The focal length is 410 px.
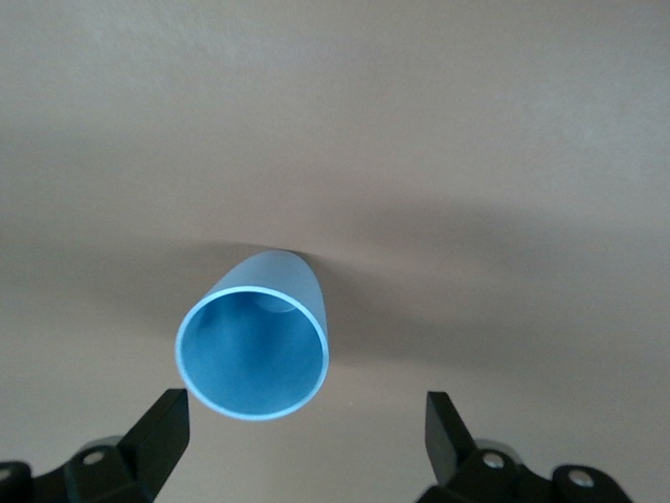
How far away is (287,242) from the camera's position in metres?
0.297

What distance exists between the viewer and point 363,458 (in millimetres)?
356

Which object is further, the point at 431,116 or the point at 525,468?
the point at 431,116

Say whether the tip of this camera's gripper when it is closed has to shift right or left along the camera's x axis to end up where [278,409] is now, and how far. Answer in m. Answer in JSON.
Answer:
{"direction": "left", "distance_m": 0.022}

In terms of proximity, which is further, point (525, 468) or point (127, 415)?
point (127, 415)

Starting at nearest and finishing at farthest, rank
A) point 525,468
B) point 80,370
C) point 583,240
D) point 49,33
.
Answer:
point 525,468, point 49,33, point 583,240, point 80,370

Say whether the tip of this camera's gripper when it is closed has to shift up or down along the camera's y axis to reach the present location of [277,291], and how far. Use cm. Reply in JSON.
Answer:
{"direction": "up", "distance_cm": 4.1}

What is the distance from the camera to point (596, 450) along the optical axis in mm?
354

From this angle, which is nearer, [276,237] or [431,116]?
[431,116]

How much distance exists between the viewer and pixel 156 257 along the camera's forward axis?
29.9 cm

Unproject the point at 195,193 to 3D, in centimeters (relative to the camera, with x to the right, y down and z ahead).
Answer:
(-10.0, -4.2, 28.5)

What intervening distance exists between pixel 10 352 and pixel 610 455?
1.691 feet

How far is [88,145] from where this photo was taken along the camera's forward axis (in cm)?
27.5

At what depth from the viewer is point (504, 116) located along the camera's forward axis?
271 millimetres

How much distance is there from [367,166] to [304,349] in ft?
0.429

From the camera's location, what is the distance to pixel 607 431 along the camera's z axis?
13.70 inches

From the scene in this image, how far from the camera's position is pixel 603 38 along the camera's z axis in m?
0.257

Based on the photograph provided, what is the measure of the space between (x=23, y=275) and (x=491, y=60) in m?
0.368

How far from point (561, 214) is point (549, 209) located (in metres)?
0.010

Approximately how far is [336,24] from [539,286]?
0.236m

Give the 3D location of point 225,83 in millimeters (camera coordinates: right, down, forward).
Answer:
(-73, -111, 264)

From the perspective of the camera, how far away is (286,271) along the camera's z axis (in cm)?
24.2

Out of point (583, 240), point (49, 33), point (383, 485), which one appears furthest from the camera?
point (383, 485)

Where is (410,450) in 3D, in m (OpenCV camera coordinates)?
(0.064, 0.173, 0.353)

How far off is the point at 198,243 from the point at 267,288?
11.9 centimetres

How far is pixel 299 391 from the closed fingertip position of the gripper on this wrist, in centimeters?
6.7

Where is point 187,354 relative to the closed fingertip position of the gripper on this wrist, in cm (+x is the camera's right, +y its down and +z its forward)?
(-6.9, -0.6, 5.0)
